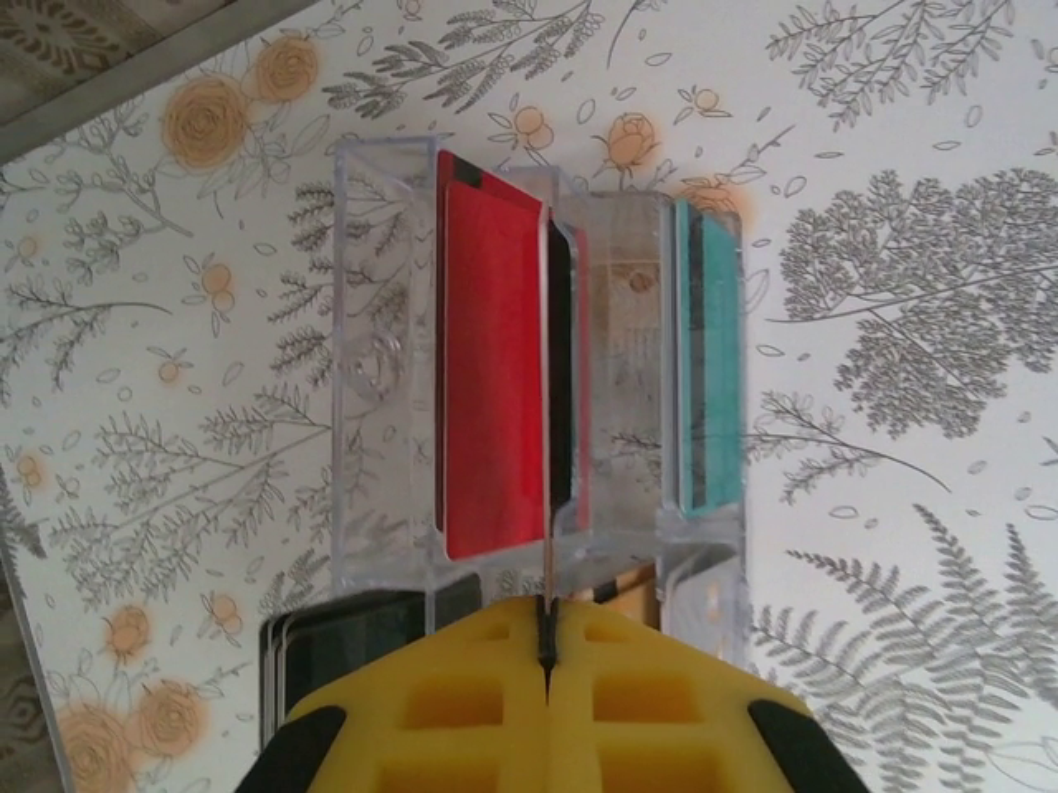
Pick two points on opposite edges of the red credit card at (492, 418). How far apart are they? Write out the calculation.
Real size ≈ 9.0 cm
Opposite edges: (492, 177), (492, 550)
Size in pixels = 550 − 177 = 373 px
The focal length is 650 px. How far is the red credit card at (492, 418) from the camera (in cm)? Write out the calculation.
Depth = focal length × real size ÷ size in pixels = 650 × 9.0 ÷ 373 = 15.7 cm
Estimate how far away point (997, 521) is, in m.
0.206
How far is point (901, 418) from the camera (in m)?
0.212
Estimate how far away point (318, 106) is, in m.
0.254
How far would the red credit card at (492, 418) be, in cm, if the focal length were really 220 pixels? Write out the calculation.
Depth = focal length × real size ÷ size in pixels = 220 × 9.0 ÷ 373 = 5.3 cm
